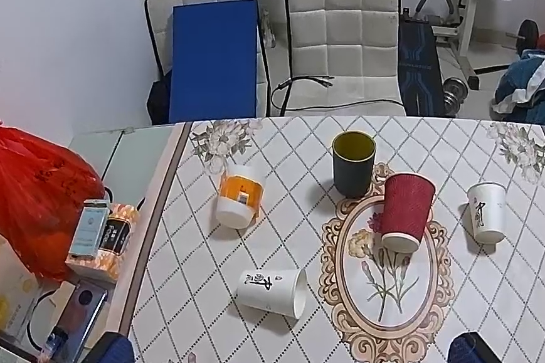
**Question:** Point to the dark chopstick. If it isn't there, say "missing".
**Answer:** missing

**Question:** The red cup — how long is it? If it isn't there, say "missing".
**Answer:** 12.7 cm

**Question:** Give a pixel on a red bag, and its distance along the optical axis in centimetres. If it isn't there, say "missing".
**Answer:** (26,185), 55.0 cm

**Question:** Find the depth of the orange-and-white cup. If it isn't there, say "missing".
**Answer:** 61.0 cm

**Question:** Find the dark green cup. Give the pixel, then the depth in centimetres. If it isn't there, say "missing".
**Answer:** (354,163), 58.4 cm

